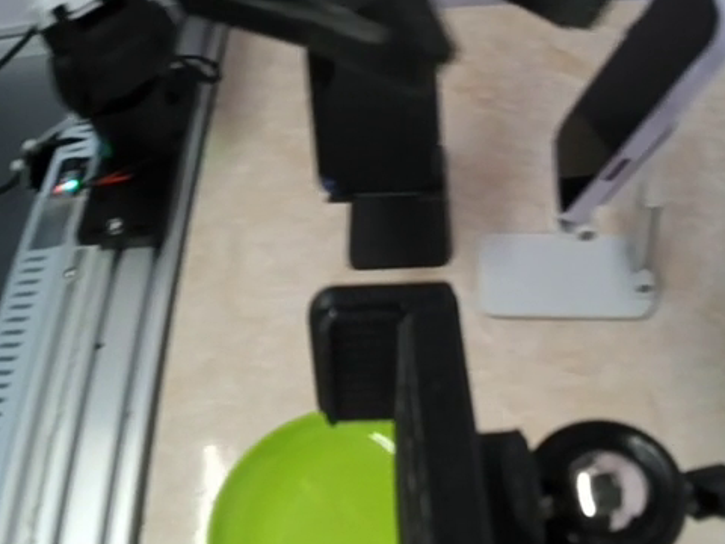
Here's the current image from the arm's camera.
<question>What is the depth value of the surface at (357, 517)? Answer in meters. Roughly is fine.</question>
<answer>0.41 m</answer>
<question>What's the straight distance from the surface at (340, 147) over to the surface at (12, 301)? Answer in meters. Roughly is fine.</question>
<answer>0.28 m</answer>
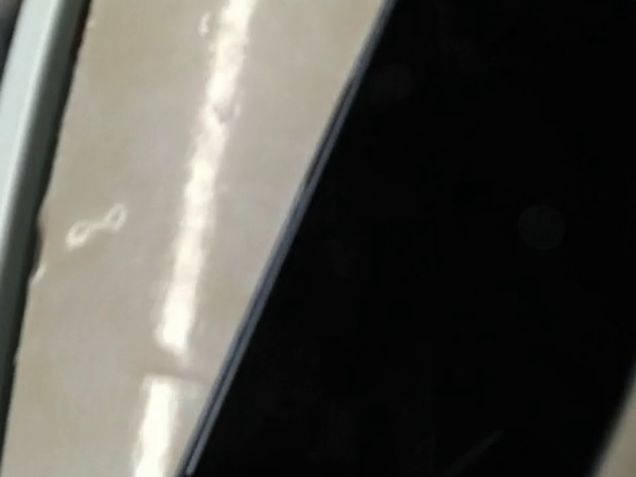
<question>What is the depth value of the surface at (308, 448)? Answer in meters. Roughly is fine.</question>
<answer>0.12 m</answer>
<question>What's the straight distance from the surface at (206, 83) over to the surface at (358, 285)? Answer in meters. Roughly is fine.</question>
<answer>0.05 m</answer>
